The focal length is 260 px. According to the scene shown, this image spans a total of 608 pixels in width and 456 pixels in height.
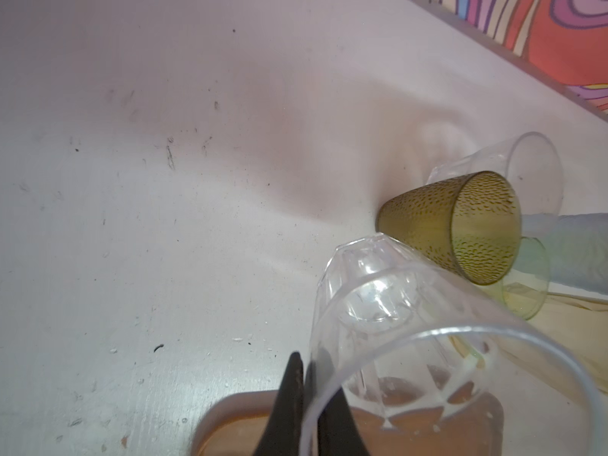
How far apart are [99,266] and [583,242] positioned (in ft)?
1.379

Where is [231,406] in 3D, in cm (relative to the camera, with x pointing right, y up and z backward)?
(-6.0, -13.9, -21.7)

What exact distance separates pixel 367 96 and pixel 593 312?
0.280 metres

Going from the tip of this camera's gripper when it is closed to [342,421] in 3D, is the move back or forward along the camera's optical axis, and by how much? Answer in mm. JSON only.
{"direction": "back", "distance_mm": 30}

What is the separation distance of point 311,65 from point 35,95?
0.201 m

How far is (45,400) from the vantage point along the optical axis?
0.571 feet

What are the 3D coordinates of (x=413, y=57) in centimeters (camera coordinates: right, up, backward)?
(11.9, 17.4, -27.4)

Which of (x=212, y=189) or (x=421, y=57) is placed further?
(x=421, y=57)

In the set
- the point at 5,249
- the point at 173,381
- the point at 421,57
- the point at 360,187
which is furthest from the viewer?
the point at 421,57

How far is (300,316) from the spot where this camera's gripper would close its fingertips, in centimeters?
14.5

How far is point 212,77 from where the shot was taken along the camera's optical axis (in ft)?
0.667

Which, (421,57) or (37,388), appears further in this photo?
(421,57)

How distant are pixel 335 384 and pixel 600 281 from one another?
1.043ft

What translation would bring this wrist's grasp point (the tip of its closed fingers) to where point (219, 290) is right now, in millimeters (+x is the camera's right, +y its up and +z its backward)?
(-70, 2, -116)

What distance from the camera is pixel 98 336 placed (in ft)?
0.600

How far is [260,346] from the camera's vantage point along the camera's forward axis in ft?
0.737

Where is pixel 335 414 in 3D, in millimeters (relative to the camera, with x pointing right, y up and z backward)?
(8, -44, -65)

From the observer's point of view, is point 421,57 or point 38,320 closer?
point 38,320

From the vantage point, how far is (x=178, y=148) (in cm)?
19.6

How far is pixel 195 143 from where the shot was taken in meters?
0.200

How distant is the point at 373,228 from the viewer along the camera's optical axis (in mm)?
263

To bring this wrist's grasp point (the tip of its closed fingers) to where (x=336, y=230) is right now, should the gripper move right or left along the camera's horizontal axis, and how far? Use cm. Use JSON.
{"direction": "right", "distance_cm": 3.1}

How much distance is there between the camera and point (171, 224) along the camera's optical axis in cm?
19.6

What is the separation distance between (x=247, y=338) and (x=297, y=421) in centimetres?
16.8

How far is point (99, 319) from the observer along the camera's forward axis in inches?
7.20

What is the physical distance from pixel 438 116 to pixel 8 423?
43.4 centimetres

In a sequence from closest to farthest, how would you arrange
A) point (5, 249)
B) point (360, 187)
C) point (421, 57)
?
point (5, 249), point (360, 187), point (421, 57)
